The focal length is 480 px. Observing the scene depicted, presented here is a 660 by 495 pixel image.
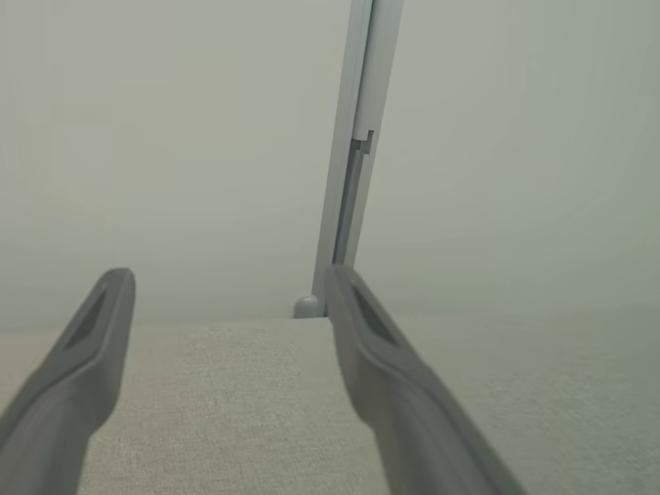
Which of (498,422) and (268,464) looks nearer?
(268,464)

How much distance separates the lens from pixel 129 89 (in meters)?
0.563

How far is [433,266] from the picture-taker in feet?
2.817

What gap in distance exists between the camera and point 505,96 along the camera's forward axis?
775mm

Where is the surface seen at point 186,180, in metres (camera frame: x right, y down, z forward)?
(-0.195, -0.093, 0.635)

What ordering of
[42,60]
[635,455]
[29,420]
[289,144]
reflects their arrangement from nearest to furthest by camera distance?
[29,420]
[635,455]
[42,60]
[289,144]

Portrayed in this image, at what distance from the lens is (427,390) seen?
0.257ft

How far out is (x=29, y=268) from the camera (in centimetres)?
59.2

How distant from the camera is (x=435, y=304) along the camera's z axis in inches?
35.14

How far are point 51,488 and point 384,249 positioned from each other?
766 mm

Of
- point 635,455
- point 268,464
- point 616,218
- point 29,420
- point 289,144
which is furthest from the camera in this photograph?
point 616,218

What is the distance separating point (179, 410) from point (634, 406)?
33.6cm

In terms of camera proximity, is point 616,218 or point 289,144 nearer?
point 289,144

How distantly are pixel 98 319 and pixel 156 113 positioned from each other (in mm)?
568

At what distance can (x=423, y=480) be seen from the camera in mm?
68

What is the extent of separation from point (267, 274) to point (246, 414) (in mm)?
434

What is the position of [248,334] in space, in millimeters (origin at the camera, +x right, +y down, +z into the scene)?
(-73, 78, 426)

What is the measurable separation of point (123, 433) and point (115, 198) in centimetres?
40.7

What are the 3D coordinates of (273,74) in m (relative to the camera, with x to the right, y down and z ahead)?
(-0.074, -0.228, 0.628)

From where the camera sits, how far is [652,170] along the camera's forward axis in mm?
939

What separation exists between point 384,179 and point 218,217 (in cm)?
26.1

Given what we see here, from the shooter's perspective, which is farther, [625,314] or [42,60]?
[625,314]

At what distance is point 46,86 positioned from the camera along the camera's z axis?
1.718 feet
